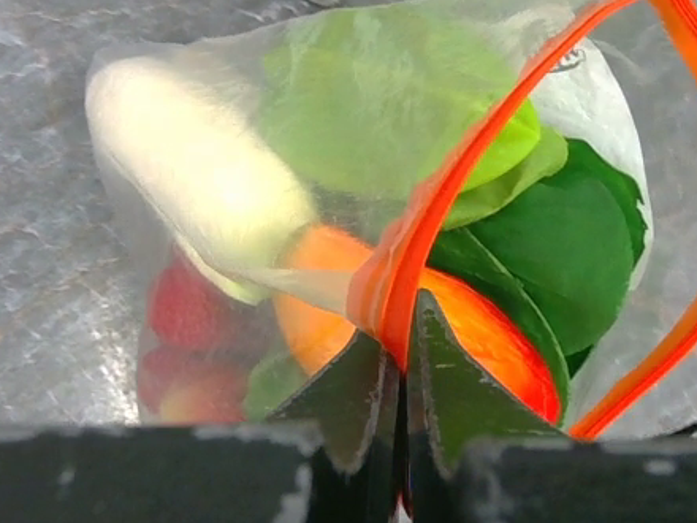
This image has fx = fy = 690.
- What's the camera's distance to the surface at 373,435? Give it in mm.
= 77
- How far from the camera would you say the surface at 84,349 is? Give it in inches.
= 14.2
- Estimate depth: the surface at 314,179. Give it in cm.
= 21.1
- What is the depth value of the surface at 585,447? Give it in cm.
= 3.3
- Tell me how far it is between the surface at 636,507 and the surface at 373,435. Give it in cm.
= 4.8
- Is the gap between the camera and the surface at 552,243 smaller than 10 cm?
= No
